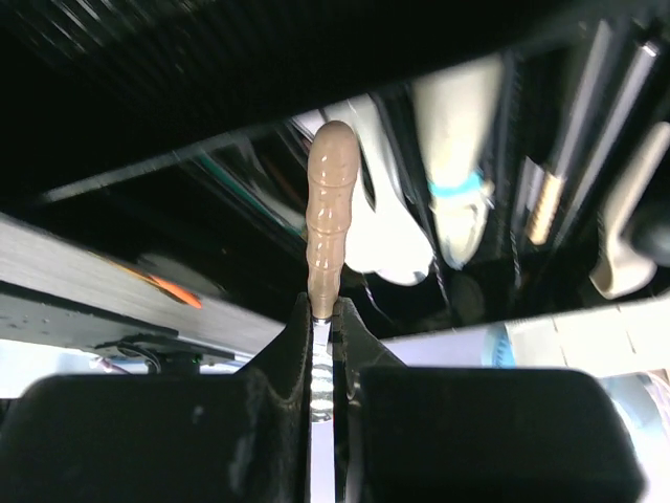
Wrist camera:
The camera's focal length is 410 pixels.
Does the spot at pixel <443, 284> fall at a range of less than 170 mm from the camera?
nope
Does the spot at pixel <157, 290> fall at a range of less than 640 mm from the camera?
yep
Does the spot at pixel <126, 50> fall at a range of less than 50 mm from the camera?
nope
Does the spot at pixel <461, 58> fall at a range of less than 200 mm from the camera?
yep
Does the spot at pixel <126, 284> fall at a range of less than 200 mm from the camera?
nope
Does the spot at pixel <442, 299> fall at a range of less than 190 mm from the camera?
nope
